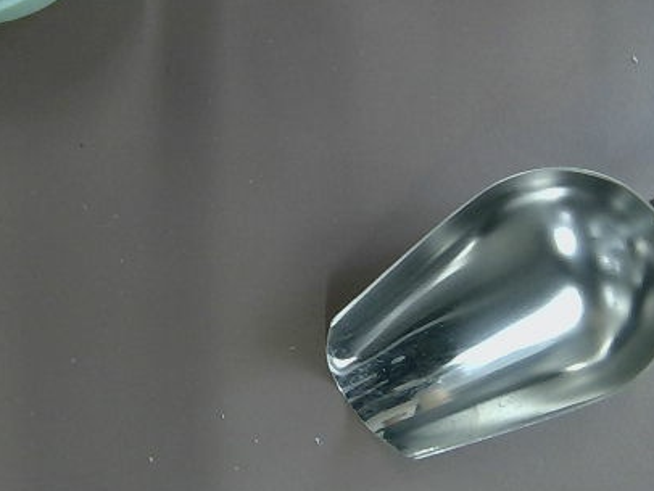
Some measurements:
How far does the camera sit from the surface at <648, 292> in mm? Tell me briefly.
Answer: Depth: 303 millimeters.
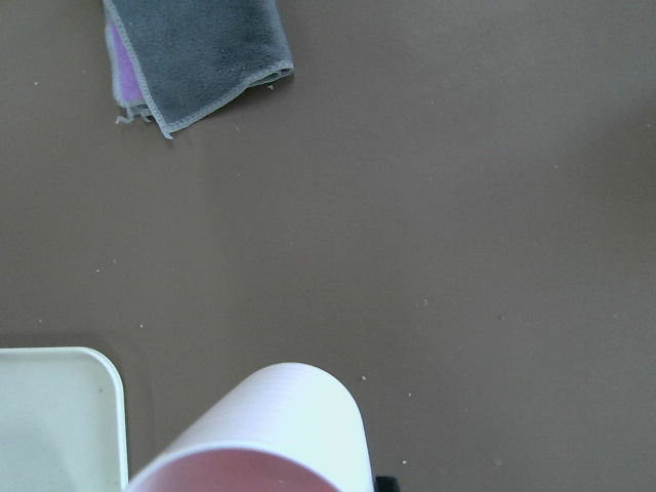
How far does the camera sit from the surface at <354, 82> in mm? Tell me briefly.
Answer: Depth: 321 millimeters.
